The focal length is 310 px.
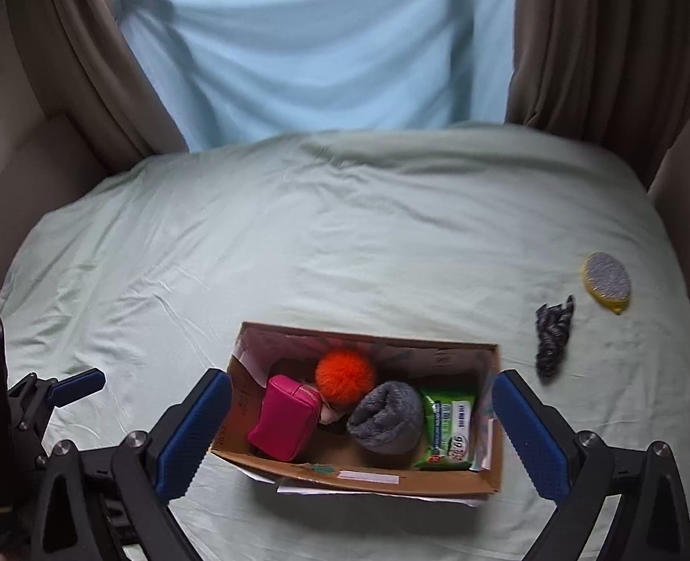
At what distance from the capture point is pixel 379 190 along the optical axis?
595 millimetres

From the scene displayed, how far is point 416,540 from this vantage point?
269 millimetres

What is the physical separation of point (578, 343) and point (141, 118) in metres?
1.34

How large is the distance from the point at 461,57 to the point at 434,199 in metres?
0.54

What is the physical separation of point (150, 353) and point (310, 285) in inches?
13.39

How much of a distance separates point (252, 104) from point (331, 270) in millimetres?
783

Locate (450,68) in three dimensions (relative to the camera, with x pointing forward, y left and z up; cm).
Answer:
(71.7, -30.4, 63.3)

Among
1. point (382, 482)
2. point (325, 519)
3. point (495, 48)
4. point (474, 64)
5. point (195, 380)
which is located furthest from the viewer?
point (474, 64)

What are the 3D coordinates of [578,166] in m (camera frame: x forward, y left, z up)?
(0.511, -0.520, 0.261)

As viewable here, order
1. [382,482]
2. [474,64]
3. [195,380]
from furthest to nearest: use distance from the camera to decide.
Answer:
[474,64] → [195,380] → [382,482]

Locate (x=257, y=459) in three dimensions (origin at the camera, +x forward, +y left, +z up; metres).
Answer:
(0.308, 0.106, -0.210)

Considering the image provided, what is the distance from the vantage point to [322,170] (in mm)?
664

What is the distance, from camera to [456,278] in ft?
1.52

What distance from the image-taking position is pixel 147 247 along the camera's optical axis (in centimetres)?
65.8

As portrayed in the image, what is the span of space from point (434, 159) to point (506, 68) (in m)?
0.47

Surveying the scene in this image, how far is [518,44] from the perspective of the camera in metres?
0.47

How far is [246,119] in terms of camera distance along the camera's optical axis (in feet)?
3.17

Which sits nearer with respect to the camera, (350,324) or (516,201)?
(350,324)

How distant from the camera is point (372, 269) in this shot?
50.2 cm

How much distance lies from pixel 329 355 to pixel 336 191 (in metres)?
0.38

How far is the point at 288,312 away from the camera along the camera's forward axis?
485 mm

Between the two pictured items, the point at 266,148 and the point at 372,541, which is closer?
the point at 372,541

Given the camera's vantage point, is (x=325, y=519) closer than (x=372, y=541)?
No
